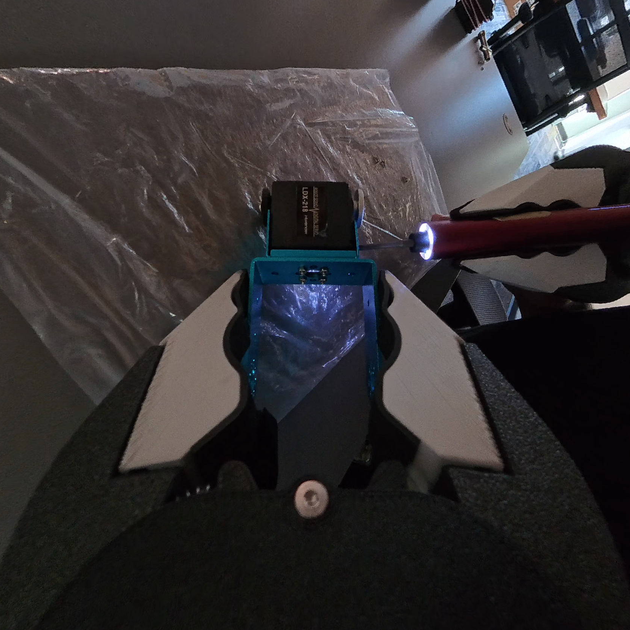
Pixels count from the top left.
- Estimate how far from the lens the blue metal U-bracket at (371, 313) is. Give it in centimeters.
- around 13.4 centimetres
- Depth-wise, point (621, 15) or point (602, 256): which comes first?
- point (602, 256)
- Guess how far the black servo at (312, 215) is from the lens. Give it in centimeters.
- around 14.4 centimetres
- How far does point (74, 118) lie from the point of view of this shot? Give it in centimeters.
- around 11.8 centimetres
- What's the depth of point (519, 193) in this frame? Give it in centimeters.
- around 15.9 centimetres
